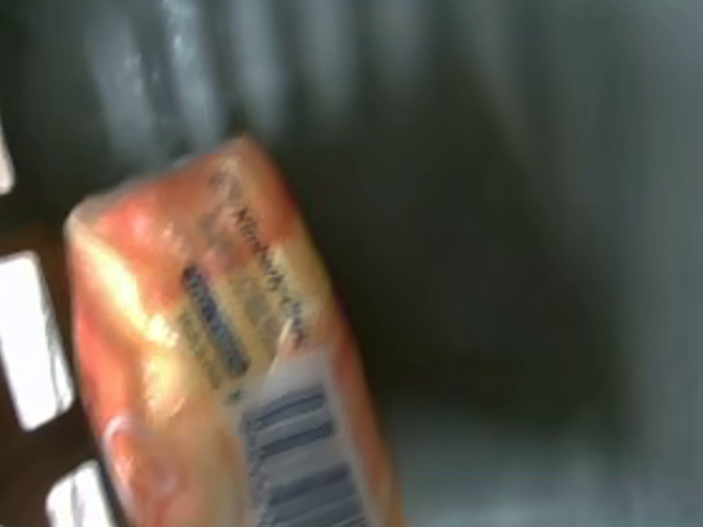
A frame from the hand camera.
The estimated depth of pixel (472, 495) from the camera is 15.0 cm.
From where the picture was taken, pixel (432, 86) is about 14.5 cm away.
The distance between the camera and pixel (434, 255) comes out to 14.8 cm.
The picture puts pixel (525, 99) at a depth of 14.2 cm.
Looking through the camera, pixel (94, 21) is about 15.3 cm away.
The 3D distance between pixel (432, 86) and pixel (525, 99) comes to 1.6 cm.
